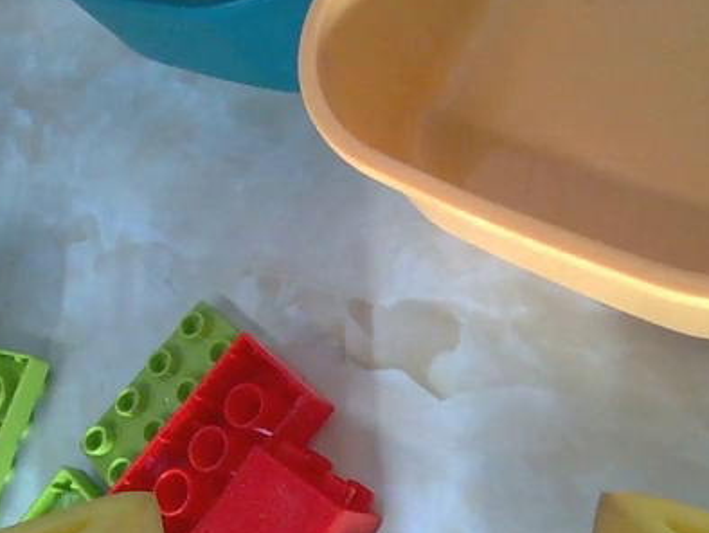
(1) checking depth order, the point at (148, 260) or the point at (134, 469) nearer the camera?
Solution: The point at (134, 469).
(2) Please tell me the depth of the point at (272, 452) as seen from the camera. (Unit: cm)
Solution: I'd say 18.8 cm.
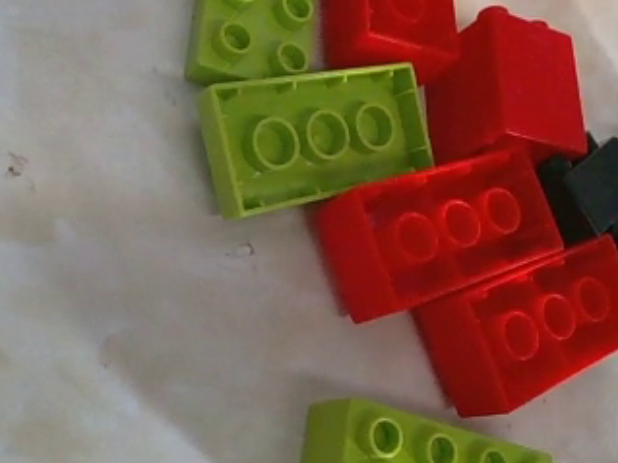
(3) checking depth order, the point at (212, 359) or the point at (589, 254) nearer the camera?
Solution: The point at (212, 359).
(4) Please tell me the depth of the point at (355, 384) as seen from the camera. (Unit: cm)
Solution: I'd say 19.6 cm.
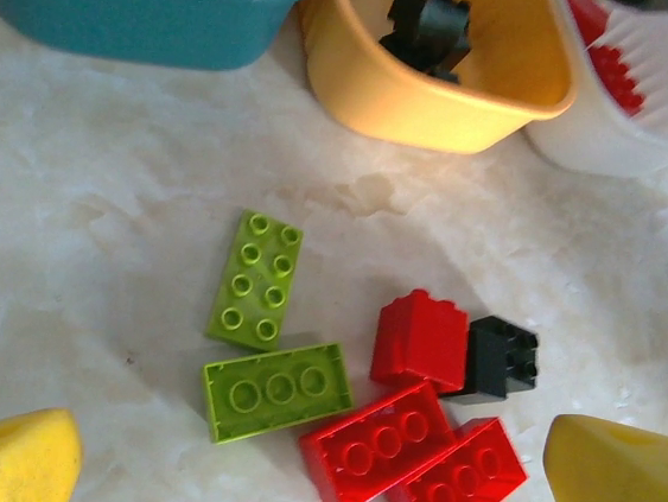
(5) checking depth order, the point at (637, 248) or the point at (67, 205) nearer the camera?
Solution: The point at (67, 205).
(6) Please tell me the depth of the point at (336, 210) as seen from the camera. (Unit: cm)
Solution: I'd say 25.9 cm.
